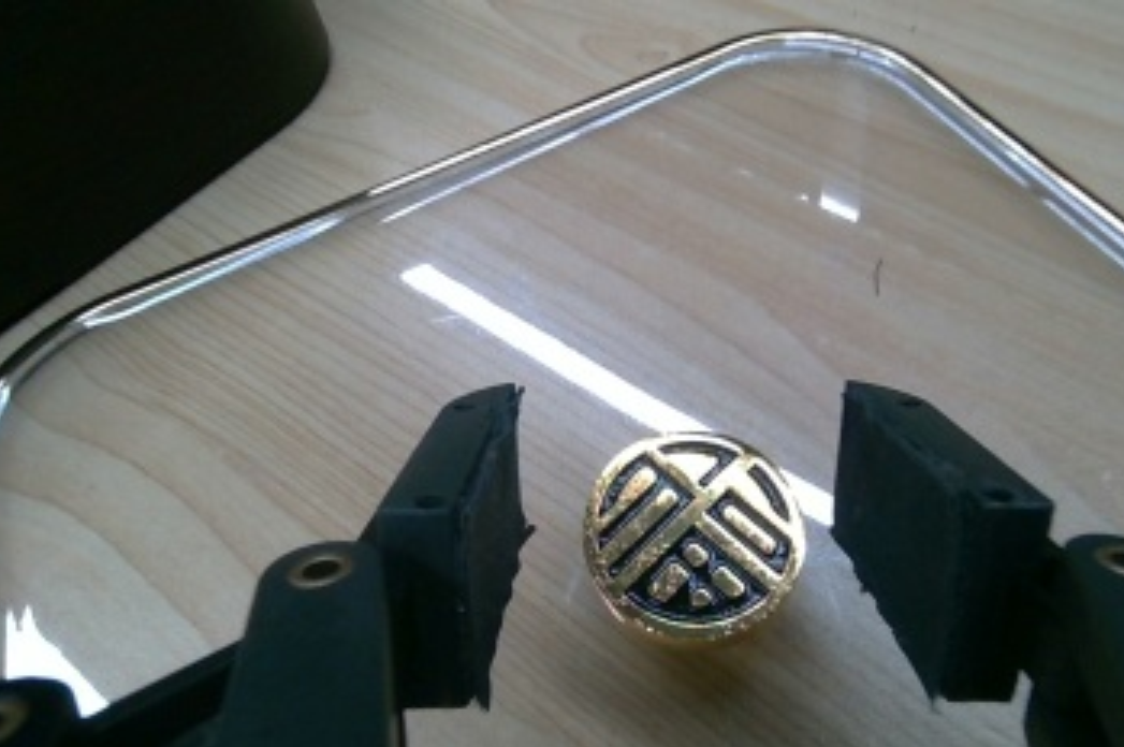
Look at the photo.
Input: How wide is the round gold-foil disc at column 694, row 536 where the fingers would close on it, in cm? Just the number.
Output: 3.2
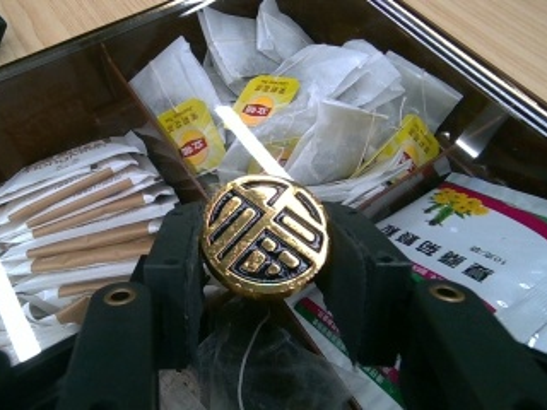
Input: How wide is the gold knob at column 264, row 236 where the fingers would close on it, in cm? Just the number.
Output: 3.1
